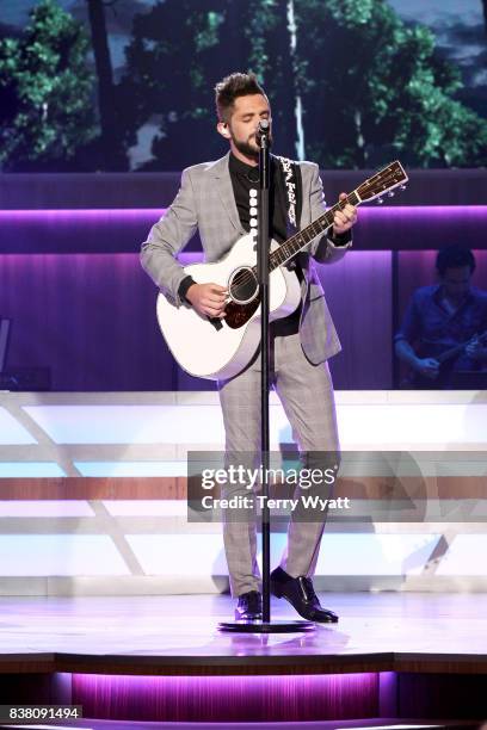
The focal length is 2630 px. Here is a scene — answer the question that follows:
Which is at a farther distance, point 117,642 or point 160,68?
point 160,68

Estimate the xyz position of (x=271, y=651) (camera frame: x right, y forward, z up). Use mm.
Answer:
(68, 6359, -693)

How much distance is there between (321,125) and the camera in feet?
53.1

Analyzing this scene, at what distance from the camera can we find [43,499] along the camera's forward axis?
1001 centimetres

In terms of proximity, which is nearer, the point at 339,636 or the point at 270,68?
the point at 339,636

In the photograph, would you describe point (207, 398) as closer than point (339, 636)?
No

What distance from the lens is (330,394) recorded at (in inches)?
302

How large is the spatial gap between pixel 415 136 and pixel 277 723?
10.2m

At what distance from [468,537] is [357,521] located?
0.42m

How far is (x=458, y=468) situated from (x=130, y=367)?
6136mm

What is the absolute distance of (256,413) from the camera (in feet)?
25.0

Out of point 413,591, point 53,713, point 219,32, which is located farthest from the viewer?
point 219,32

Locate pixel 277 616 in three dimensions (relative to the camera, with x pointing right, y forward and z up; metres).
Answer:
(0.10, 8.09, -0.77)

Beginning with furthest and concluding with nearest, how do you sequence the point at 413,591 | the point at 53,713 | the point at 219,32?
the point at 219,32 → the point at 413,591 → the point at 53,713

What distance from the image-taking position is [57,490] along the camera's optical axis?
1002cm

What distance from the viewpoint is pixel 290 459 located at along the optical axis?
991cm

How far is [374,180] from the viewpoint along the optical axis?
6961 millimetres

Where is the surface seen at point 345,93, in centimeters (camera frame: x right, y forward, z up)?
(62, 1606, 166)

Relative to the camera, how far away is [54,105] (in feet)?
53.6

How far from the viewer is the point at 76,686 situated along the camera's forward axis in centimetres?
639

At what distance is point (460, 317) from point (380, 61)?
312 cm

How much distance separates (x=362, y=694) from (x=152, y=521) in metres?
3.69

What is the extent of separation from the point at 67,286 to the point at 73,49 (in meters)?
1.52
